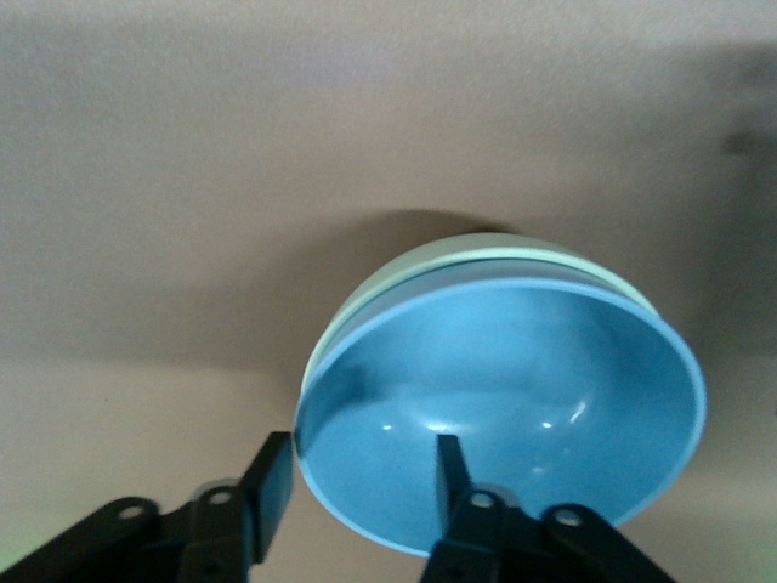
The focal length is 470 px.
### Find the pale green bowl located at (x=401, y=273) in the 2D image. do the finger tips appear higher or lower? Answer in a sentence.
In the 2D image, the finger tips appear lower than the pale green bowl located at (x=401, y=273).

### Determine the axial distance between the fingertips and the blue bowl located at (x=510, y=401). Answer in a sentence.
The fingertips would come level with the blue bowl located at (x=510, y=401) after a forward move of 1.6 in.

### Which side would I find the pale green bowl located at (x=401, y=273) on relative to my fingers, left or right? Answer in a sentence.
Relative to the gripper, the pale green bowl located at (x=401, y=273) is on the right.

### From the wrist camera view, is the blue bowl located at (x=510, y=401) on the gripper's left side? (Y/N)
N

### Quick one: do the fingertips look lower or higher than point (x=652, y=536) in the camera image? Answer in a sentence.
The fingertips are higher in the camera image.

